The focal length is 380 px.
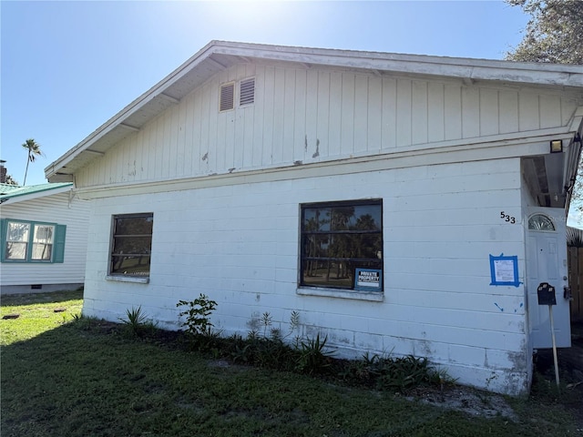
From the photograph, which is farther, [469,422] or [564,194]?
[564,194]

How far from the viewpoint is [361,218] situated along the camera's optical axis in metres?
6.06

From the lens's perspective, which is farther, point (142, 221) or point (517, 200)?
point (142, 221)

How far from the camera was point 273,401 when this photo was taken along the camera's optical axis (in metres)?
4.38

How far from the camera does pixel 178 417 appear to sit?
4.03 meters

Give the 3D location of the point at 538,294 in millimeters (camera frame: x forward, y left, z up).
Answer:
(5289, -3423, -1053)

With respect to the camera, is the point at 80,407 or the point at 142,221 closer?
the point at 80,407

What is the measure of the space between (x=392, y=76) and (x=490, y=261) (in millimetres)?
3007

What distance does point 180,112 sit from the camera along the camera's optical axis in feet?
27.2

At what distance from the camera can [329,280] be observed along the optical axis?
6.24 meters

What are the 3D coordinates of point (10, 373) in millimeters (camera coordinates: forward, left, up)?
(5391, 3964, -2191)

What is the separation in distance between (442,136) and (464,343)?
2822 mm

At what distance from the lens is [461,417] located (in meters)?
4.02

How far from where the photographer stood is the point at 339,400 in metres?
4.45

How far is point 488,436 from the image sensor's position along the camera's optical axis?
3.60 metres

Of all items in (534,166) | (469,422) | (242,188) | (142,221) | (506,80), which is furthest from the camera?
(142,221)

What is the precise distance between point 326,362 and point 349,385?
639 millimetres

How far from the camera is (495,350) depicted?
4793 millimetres

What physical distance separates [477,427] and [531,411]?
898mm

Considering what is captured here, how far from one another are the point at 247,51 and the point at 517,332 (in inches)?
236

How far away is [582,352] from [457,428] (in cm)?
506

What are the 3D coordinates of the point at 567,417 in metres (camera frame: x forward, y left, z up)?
(4.11, -2.97, -2.14)

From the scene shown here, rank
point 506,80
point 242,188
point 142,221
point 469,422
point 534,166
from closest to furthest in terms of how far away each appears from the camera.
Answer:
point 469,422 → point 506,80 → point 534,166 → point 242,188 → point 142,221
